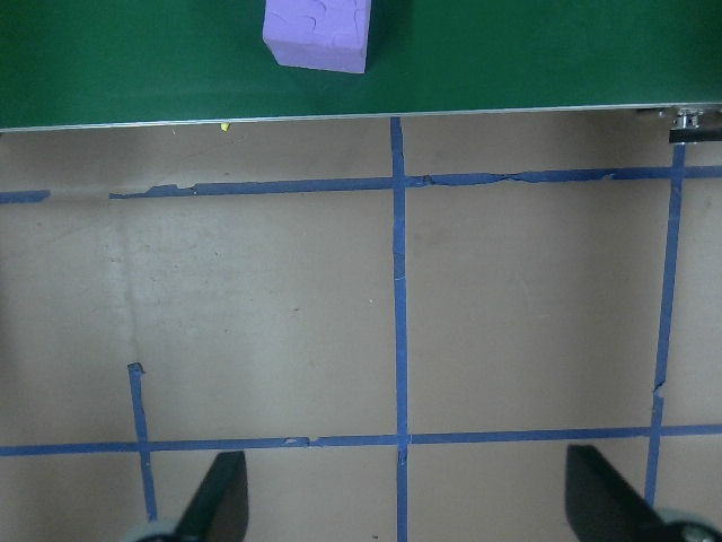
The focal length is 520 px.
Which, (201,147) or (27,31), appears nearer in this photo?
(27,31)

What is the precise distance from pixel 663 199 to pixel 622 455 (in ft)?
0.80

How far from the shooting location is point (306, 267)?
1.524 ft

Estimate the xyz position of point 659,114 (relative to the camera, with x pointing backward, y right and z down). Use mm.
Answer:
(-416, 235, -124)

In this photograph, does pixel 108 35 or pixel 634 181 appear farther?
pixel 634 181

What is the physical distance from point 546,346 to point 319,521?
0.28 metres

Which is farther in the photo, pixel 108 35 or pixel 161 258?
pixel 161 258

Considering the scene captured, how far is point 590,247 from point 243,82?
320 mm

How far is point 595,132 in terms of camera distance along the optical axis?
441 millimetres

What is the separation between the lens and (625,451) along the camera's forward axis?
0.50 m

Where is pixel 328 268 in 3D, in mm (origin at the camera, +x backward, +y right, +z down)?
(-465, -33, -2)

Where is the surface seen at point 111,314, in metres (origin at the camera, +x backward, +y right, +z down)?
(-0.473, -0.231, 0.040)

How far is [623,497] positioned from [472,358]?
1.206 feet

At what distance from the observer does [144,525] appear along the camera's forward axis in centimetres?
51.6

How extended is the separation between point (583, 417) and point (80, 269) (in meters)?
0.48

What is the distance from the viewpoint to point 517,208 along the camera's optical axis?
45.4 cm

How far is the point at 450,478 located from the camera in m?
0.50

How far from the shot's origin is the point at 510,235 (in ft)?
1.50

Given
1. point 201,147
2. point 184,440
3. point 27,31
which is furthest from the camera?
point 184,440

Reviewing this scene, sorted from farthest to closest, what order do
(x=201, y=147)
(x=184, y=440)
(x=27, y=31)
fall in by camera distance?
(x=184, y=440) > (x=201, y=147) > (x=27, y=31)

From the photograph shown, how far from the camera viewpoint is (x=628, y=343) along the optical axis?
0.48 meters

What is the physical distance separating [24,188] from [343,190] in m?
0.28

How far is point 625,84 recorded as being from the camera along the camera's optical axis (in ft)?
1.19
